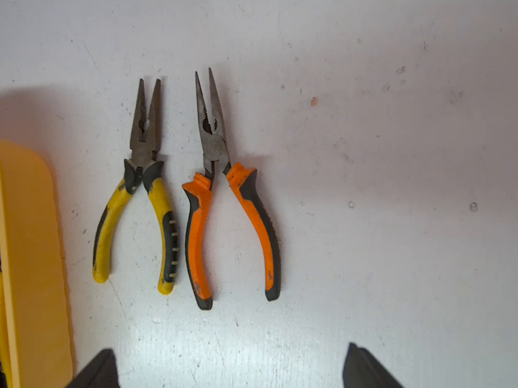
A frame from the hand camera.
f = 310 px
end effector approach offset of the yellow-handled pliers located at 141,168: 17.2 centimeters
L/R of the orange-handled pliers located at 211,128 w.r.t. gripper: left
the yellow-handled pliers located at 141,168 sideways correction: left: 8.2 centimeters
